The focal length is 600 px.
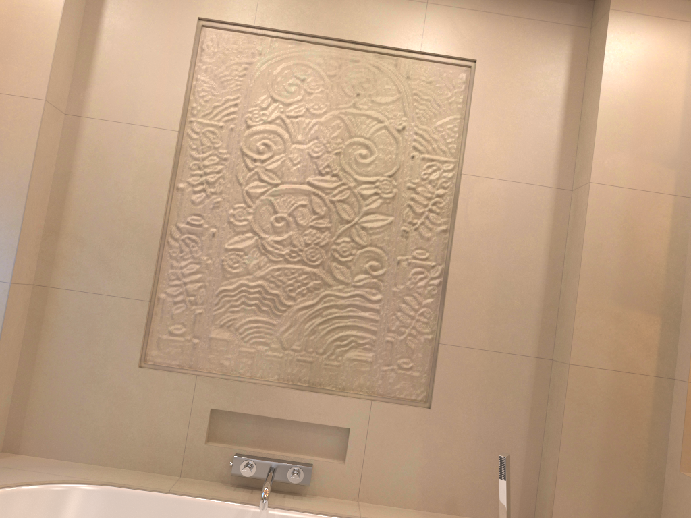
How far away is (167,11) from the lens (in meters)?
2.26

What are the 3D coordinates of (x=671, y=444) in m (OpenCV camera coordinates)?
(1.10, 0.63, 2.03)

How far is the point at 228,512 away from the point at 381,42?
177 centimetres

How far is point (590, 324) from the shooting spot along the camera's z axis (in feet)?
6.79

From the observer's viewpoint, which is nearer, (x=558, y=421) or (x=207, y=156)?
(x=558, y=421)

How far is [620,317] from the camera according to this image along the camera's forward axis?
2.07 meters

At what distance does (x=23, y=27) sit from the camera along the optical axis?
6.85 feet

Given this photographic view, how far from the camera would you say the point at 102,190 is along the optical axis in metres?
2.20

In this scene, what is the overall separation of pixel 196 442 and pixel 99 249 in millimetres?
780

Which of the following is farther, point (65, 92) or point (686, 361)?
point (65, 92)

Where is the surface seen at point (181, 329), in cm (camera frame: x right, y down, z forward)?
(-60, 26, 220)

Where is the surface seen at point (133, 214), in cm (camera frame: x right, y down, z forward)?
(-78, -16, 220)

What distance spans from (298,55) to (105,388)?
1427 mm

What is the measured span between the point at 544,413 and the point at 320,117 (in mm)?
1382

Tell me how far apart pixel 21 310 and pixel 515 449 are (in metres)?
1.84

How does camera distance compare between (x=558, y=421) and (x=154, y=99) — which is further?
(x=154, y=99)

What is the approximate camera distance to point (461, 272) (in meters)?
2.22

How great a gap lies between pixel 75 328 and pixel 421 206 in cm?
134

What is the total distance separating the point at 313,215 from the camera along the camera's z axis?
2.25 metres

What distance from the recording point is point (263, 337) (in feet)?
7.23

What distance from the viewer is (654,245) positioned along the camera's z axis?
2.10 metres
